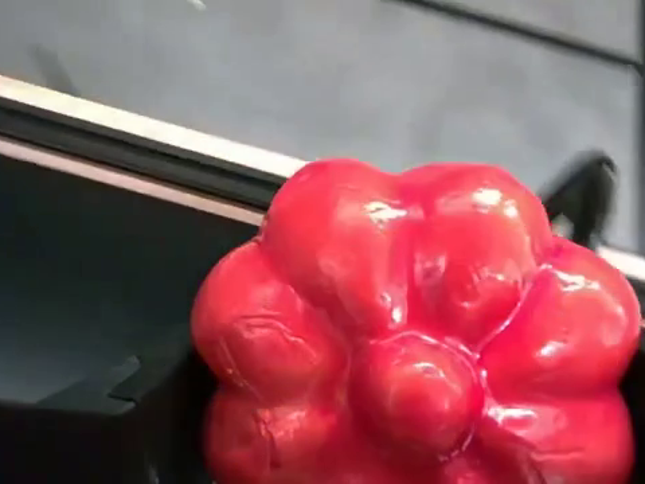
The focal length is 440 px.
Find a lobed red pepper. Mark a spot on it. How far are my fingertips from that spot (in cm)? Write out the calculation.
Where the fingertips would meet: at (409, 317), depth: about 10.9 cm
Lobed red pepper: at (419, 323), depth: about 7.3 cm
Ahead = object depth - fingertip depth = 7.3 - 10.9 = -3.6 cm
Right of the fingertips: about -0.2 cm
Down from the fingertips: about -0.5 cm
Total distance = sqrt(ahead^2 + right^2 + down^2) = sqrt((-3.6)^2 + (-0.2)^2 + (-0.5)^2) = 3.6 cm
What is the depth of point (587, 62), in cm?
155.8
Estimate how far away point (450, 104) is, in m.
1.399
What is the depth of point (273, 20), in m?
1.436
